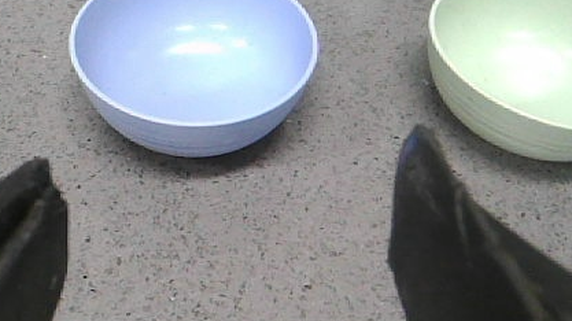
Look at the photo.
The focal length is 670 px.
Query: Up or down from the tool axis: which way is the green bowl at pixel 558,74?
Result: Move down.
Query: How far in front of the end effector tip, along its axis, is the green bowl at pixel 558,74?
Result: The green bowl at pixel 558,74: 29.8 cm.
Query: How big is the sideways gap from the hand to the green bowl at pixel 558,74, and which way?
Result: Roughly 20.2 cm to the right.
